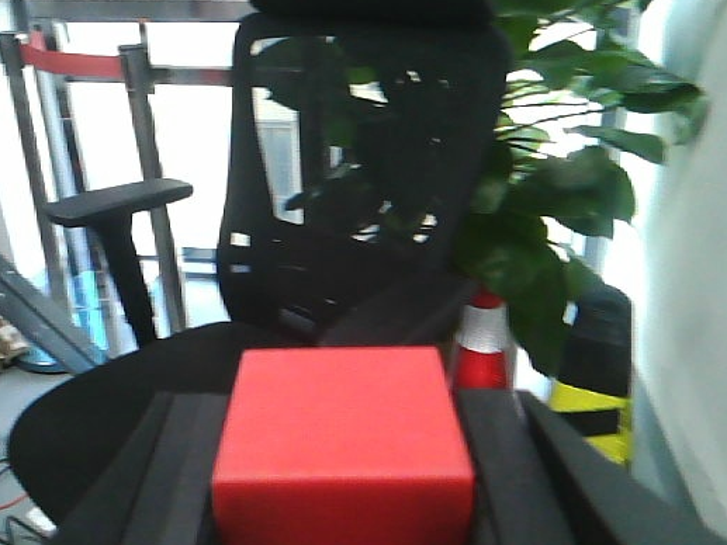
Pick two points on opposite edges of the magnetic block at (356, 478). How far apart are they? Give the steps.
Physical span ≈ 3.0 cm
Opposite edges: (213, 478), (474, 478)
Span in the image = 474 − 213 = 261 px
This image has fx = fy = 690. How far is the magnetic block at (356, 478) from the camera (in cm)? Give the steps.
Distance = focal length × physical span ÷ span in the image = 690 × 3.0 ÷ 261 = 7.9 cm
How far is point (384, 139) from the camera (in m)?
0.99
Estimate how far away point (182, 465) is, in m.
0.09
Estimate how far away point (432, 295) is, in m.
0.75
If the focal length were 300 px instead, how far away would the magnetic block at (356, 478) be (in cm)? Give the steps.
Distance = focal length × physical span ÷ span in the image = 300 × 3.0 ÷ 261 = 3.4 cm
